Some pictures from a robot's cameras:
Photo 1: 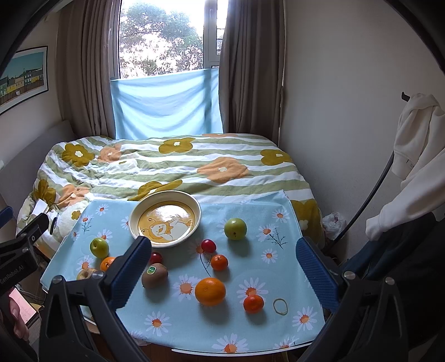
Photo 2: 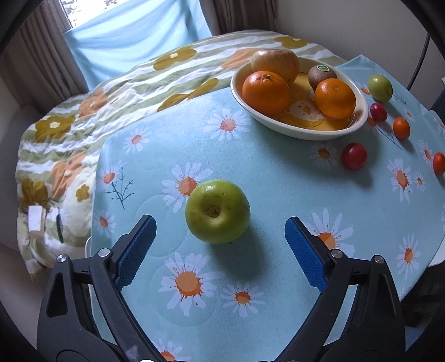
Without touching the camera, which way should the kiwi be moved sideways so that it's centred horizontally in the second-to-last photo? Right
